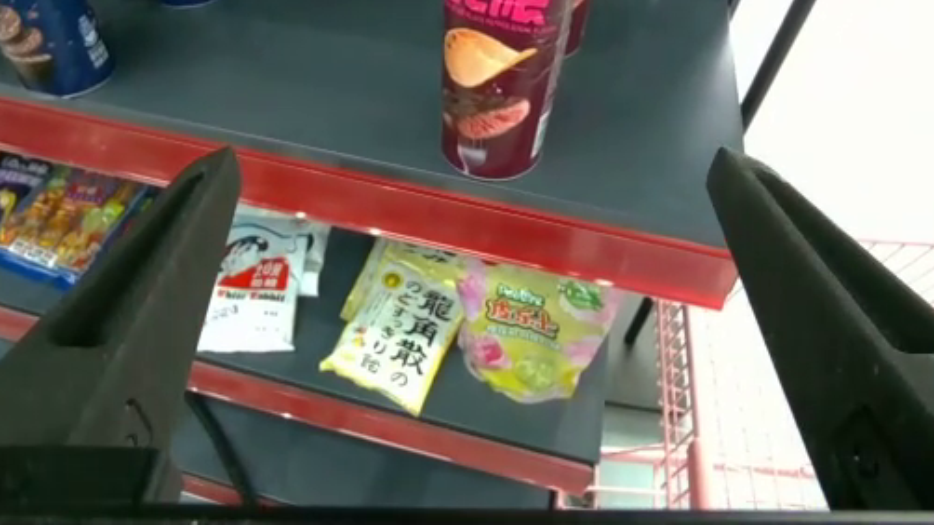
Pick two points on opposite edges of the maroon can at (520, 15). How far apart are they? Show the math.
Real span ≈ 6.0 cm
Edges: (445, 11), (568, 18)
Span in the image = √((568 - 445)² + (18 - 11)²) = 123 px
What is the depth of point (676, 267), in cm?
36.3
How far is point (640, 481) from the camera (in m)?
1.133
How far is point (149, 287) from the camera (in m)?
0.090
